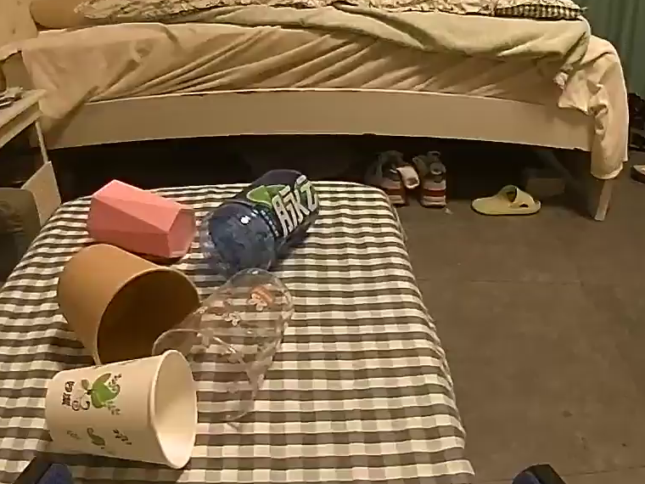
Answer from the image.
To approach the blue plastic bottle at <254, 227> from the side away from the brown paper cup at <122, 327>, do I come in from the right or left, in the camera view? Format: JSON -> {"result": "right"}
If the left and right halves of the photo were swapped, would the brown paper cup at <122, 327> end up in the right half? Format: JSON -> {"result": "yes"}
Treated as a south-up map, would the blue plastic bottle at <254, 227> lie to the south of the brown paper cup at <122, 327>? Format: JSON -> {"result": "yes"}
Sliding the white paper cup at <131, 408> straight sideways out of the frame, which way is the longer trip, right or left? Format: JSON -> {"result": "right"}
